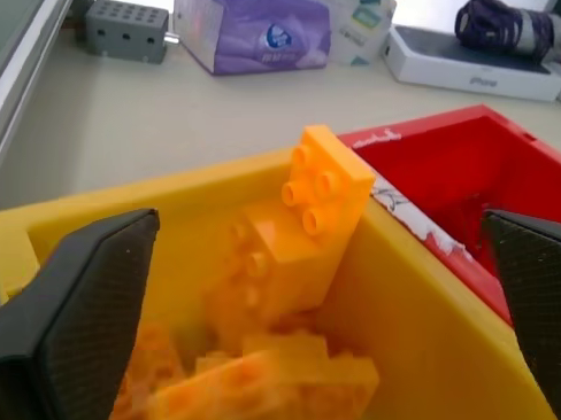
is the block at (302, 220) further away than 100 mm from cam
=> yes
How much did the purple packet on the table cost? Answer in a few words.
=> Can't tell from the photo.
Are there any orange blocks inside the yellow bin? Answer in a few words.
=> Yes, there are several.
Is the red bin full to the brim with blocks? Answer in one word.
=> No
